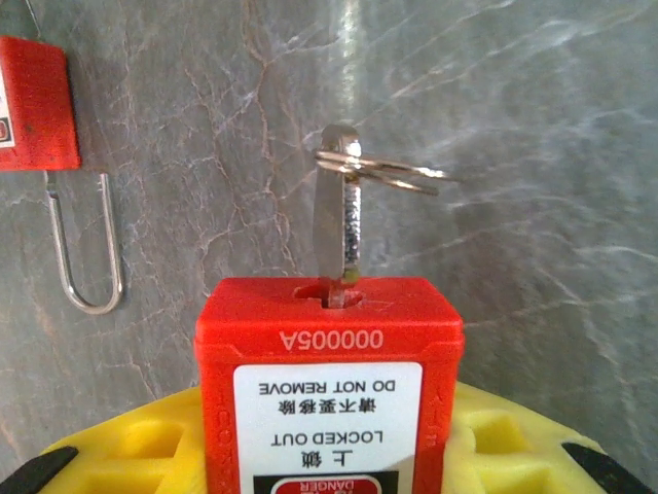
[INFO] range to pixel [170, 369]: 15 cm
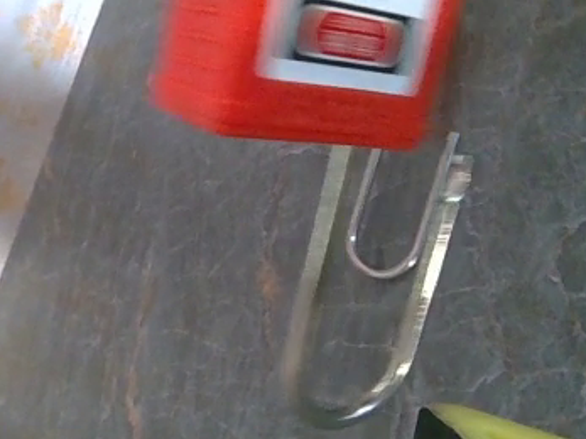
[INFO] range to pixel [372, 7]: 9 cm
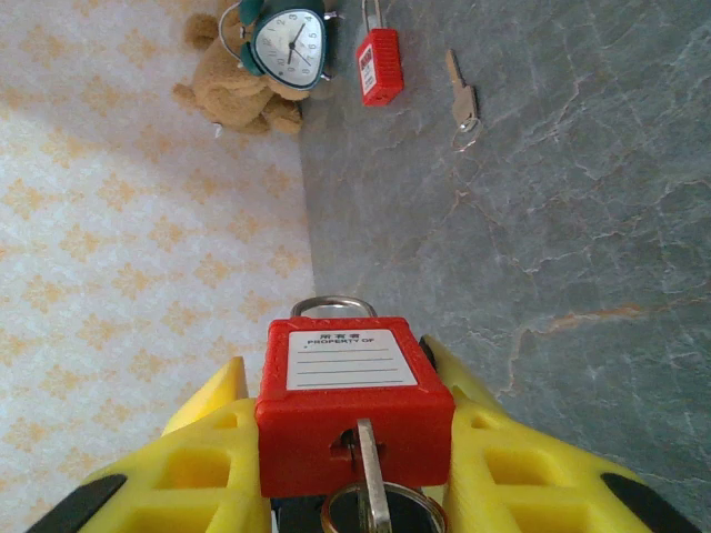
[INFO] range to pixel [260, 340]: 77 cm
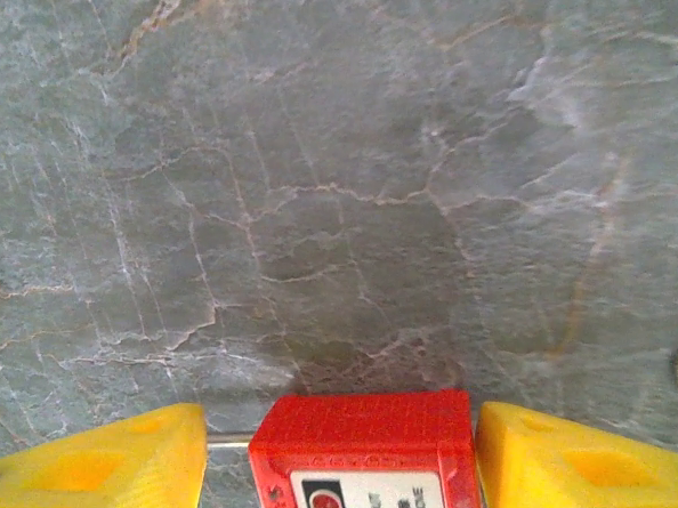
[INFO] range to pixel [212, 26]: 9 cm
